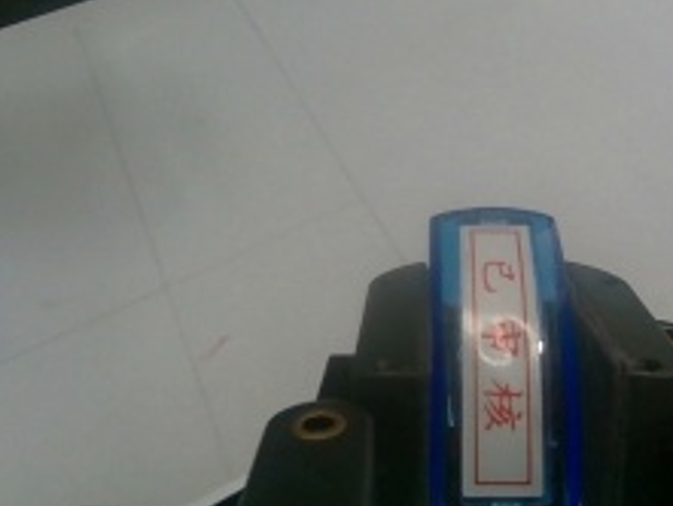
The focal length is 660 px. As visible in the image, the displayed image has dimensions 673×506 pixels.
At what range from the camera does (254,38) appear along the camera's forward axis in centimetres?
38.9

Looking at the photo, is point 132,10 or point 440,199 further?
point 132,10

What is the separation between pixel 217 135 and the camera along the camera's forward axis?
0.34 metres

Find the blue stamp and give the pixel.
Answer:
[500,382]

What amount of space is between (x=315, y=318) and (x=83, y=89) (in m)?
0.21

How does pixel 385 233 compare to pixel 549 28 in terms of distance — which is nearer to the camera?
pixel 385 233

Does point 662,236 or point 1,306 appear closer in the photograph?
point 662,236

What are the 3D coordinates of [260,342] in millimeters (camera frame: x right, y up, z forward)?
(-29, -35, 264)

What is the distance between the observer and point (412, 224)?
28.3 cm

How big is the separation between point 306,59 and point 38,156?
5.74 inches

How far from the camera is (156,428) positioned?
0.25m

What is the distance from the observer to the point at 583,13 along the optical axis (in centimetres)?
34.4

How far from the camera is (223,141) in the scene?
1.118ft

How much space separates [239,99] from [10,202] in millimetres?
121

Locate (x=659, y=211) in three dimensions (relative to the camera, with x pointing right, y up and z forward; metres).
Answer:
(0.133, 0.017, 0.257)

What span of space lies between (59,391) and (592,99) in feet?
0.86

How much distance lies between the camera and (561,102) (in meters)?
0.31

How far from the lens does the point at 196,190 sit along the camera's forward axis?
1.062ft
